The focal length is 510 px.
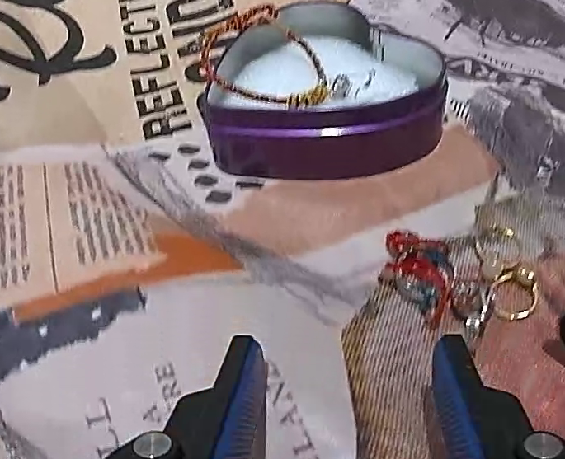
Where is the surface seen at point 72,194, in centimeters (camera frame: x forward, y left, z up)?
(17.4, 7.7, 1.2)

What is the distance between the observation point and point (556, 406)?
0.444 ft

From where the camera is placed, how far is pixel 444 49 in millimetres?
262

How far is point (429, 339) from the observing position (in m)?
0.16

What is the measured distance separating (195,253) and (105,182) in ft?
0.18

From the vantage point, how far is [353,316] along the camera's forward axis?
16.1 centimetres

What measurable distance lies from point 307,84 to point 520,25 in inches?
6.75

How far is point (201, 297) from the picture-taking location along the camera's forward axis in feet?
0.49

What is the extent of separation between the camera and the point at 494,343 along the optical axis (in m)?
0.15

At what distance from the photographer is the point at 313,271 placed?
6.93 inches

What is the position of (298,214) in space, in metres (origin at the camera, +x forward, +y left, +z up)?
(0.194, -0.006, 0.006)

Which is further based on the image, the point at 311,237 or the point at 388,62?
the point at 388,62

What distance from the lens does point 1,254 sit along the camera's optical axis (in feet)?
0.50

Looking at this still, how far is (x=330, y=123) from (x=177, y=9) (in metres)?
0.17

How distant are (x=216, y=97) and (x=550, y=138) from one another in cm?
15.1

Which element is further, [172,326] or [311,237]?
[311,237]

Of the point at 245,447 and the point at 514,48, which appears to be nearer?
the point at 245,447
